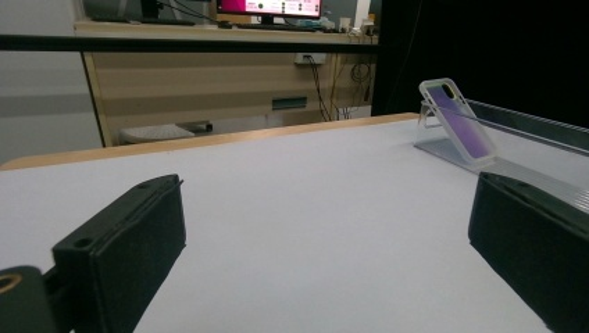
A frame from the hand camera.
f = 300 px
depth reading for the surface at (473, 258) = 24.9cm.
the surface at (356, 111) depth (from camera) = 182.3cm.
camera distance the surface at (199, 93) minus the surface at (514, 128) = 98.6cm.
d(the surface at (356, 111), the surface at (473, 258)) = 164.1cm.
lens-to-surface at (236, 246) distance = 24.8cm.
